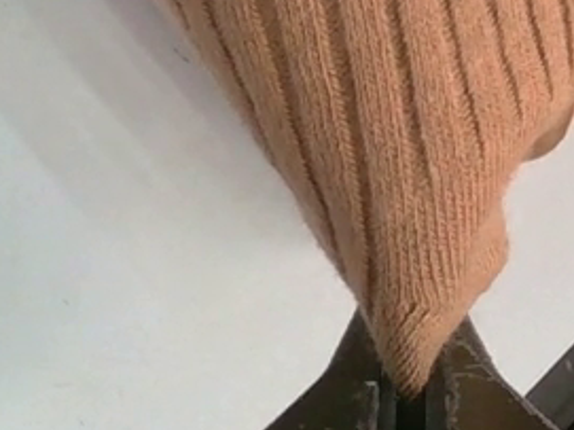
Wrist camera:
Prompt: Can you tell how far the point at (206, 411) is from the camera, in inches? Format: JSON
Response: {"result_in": 16.3}

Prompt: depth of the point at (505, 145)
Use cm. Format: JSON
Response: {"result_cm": 10.2}

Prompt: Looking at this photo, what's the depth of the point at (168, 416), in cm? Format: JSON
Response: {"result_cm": 41.0}

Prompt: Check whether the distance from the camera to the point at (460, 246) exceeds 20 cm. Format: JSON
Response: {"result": false}

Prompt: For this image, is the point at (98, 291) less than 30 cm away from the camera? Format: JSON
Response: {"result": false}

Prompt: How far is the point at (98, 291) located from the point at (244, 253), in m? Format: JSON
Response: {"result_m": 0.067}

